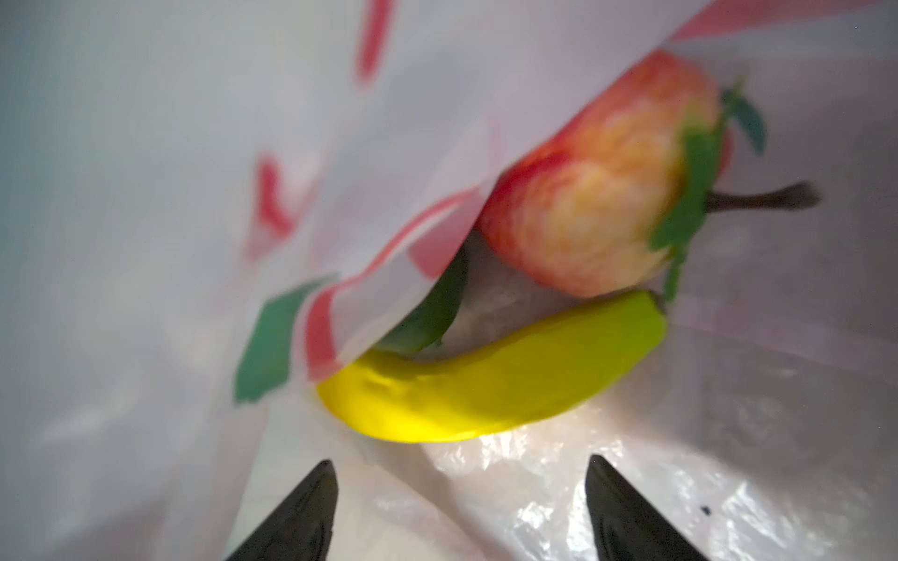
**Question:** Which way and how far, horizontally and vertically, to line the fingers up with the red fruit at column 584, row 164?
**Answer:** 1.3 inches to the right, 3.1 inches up

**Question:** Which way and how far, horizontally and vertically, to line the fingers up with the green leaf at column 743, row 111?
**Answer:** 3.3 inches to the right, 3.5 inches up

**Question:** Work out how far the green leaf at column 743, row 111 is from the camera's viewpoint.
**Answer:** About 3.6 inches

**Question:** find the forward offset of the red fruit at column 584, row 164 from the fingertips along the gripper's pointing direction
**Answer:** About 1.0 inches

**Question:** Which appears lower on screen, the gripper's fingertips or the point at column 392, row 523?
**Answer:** The point at column 392, row 523

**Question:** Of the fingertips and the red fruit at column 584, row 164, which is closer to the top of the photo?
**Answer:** The red fruit at column 584, row 164

